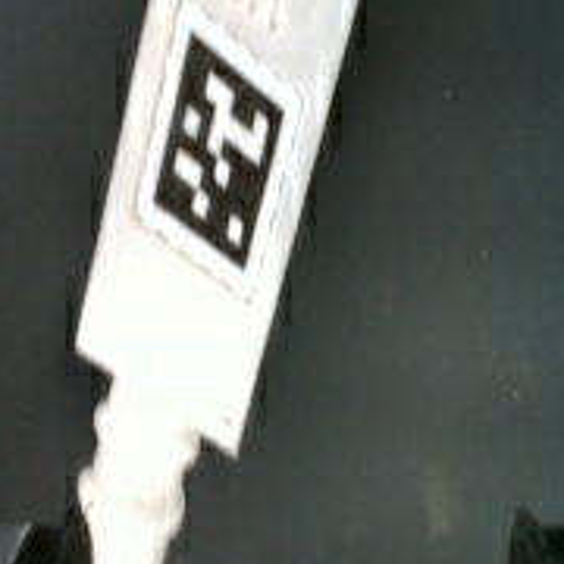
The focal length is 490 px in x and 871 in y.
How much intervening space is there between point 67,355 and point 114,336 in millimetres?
43

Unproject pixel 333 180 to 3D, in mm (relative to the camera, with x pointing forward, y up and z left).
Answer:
(135, 16, -14)

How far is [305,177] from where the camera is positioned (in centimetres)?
10.0

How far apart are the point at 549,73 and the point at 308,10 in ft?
0.264

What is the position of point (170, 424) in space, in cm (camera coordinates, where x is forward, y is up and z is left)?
(10.6, -1.7, 2.4)

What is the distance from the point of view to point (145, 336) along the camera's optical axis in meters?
0.100

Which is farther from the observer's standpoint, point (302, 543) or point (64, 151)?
point (302, 543)

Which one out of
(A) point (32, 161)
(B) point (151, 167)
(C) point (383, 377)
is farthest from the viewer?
(C) point (383, 377)

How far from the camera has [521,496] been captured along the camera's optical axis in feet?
0.516

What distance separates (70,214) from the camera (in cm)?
12.9

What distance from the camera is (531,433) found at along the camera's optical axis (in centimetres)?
15.4

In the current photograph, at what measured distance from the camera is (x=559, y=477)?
158mm

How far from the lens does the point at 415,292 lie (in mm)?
143

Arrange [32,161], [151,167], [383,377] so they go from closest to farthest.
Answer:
[151,167], [32,161], [383,377]

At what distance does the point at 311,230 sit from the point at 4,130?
80 millimetres

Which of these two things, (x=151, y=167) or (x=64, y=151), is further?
(x=64, y=151)

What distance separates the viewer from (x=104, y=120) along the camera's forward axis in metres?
0.126

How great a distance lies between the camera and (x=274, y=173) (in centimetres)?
9.9

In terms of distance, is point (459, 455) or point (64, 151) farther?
point (459, 455)

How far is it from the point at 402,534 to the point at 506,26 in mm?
88

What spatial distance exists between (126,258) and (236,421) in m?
0.030

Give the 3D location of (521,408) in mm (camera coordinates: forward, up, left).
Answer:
(153, -22, -73)

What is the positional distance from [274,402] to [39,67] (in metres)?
0.079
